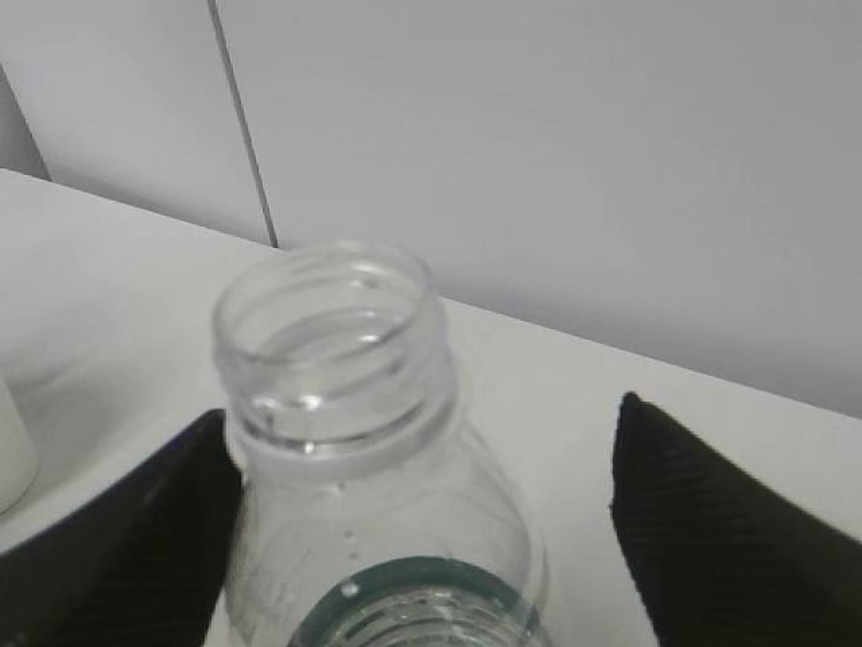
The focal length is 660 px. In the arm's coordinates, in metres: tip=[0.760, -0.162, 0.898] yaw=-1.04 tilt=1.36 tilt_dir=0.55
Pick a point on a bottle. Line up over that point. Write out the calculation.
Bottle: at (350, 406)
Where the gripper would land: below the picture
Gap right in the picture ≈ -0.046 m
Gap up in the picture ≈ 0.150 m
Picture right, in the arm's axes = (cos(yaw), sin(yaw)) = (cos(-1.04), sin(-1.04)) = (0.506, -0.862)
Picture up, in the arm's axes = (-sin(yaw), cos(yaw)) = (0.862, 0.506)
Move = gap right × picture right + gap up × picture up = -0.046 × (0.506, -0.862) + 0.150 × (0.862, 0.506) = (0.106, 0.116) m
Target = tip + move = (0.760, -0.162) + (0.106, 0.116) = (0.866, -0.046) m
Distance to move = √(0.106² + 0.116²) = 0.157 m
Lined up to begin with (within 0.02 m)? 0.157 ≥ 0.02, so no
